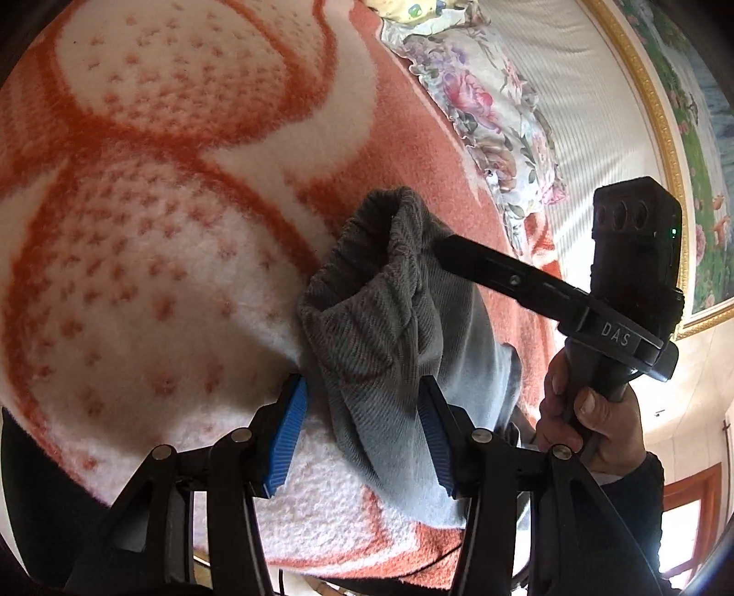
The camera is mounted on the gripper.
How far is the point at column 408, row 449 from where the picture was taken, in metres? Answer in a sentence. The depth of the point at column 408, row 449 is 0.115 m.
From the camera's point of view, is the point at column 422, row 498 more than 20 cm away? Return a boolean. false
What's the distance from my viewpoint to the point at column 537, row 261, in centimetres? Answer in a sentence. The point at column 537, row 261 sits 61.4 cm from the camera.
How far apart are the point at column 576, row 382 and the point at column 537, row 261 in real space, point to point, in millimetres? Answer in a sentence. As the crow flies, the point at column 576, row 382 to the point at column 537, row 261 is 591 mm.
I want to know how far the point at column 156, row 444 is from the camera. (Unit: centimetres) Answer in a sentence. The range from the camera to the point at column 156, row 444 is 6.9 cm.
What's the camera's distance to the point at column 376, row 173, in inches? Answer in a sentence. From the viewpoint of this photo, the point at column 376, row 173 is 7.0 in away.
